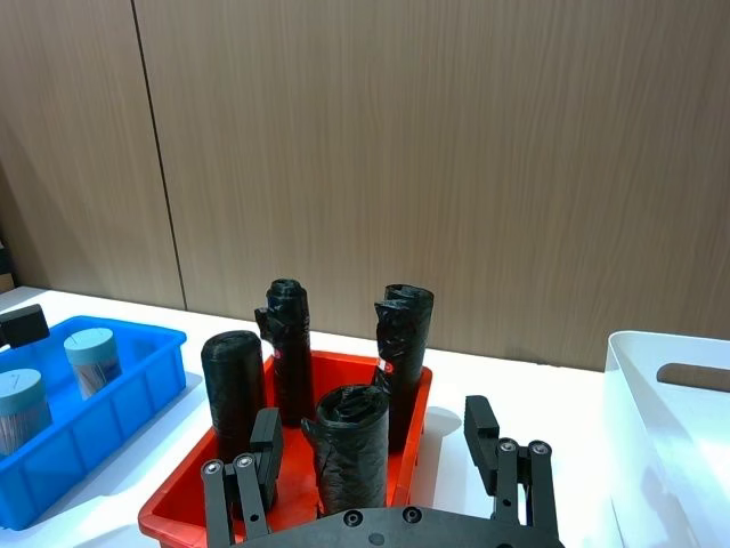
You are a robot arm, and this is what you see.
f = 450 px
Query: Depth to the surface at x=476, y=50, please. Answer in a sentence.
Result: Looking through the camera, the surface at x=476, y=50 is about 49.5 cm away.
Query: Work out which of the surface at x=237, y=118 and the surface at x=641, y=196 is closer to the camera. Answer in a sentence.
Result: Comparing how far the surface at x=237, y=118 and the surface at x=641, y=196 are from the camera, the nearer is the surface at x=641, y=196.
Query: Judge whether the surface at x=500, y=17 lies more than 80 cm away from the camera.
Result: no
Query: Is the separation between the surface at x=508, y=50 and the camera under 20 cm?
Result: no
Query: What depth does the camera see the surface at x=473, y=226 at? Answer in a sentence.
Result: The range from the camera to the surface at x=473, y=226 is 56.5 cm.
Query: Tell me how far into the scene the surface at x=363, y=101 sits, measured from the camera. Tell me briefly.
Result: The depth of the surface at x=363, y=101 is 55.4 cm.
